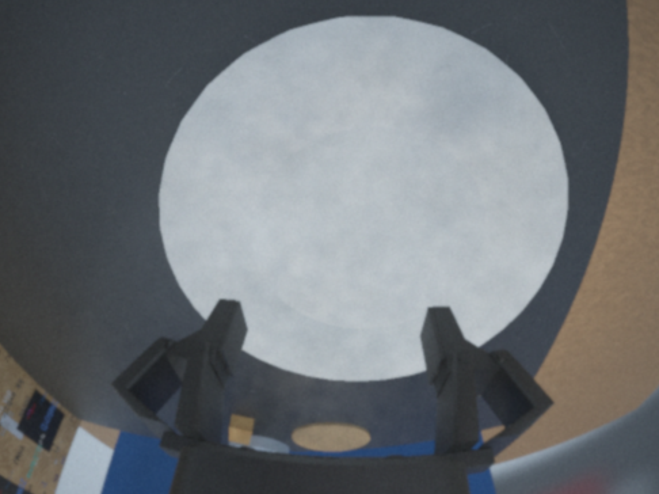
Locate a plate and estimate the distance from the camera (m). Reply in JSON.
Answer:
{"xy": [364, 194], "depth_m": 0.159}

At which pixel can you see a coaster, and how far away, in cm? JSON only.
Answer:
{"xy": [331, 436], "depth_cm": 33.7}

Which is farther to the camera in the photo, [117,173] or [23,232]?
[23,232]

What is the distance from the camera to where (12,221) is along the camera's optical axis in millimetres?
172

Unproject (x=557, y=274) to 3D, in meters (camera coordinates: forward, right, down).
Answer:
(0.191, 0.177, 0.020)

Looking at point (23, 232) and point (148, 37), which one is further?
point (23, 232)

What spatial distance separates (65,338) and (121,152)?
0.276 m

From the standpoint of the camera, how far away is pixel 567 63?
11.1cm

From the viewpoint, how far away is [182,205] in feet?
0.500

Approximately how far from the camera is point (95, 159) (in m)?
0.149

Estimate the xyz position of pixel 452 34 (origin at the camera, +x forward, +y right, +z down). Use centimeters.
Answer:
(10.1, 5.0, -9.0)

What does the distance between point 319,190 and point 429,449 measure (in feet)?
1.841

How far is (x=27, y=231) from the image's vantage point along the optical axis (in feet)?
0.584

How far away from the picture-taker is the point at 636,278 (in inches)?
46.80

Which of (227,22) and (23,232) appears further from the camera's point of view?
(23,232)

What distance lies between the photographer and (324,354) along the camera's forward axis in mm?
224

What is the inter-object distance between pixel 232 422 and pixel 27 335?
1.079ft

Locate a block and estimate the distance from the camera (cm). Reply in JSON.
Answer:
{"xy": [240, 429], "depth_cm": 30.7}

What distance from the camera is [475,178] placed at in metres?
0.150

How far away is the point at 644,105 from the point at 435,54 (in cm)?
146.8
